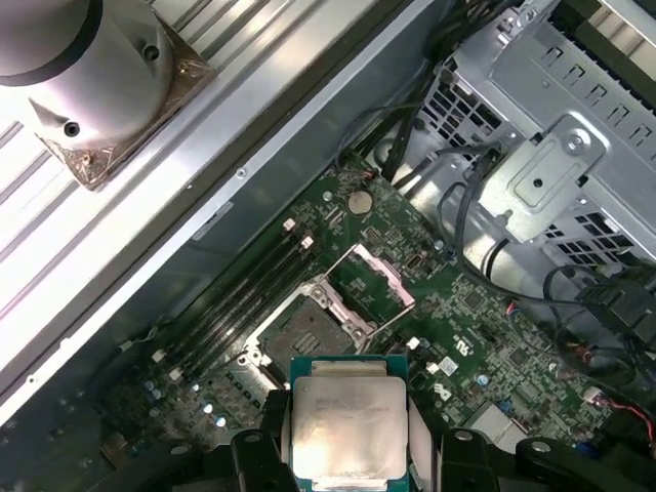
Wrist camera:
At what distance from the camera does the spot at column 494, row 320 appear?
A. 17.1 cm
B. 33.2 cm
B
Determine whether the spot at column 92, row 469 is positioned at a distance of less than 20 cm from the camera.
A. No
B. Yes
A
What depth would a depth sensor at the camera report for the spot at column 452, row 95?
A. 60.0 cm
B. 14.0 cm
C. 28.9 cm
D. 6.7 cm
C
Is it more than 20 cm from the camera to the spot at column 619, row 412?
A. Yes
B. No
A
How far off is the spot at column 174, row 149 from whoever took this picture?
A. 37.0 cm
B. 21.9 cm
A
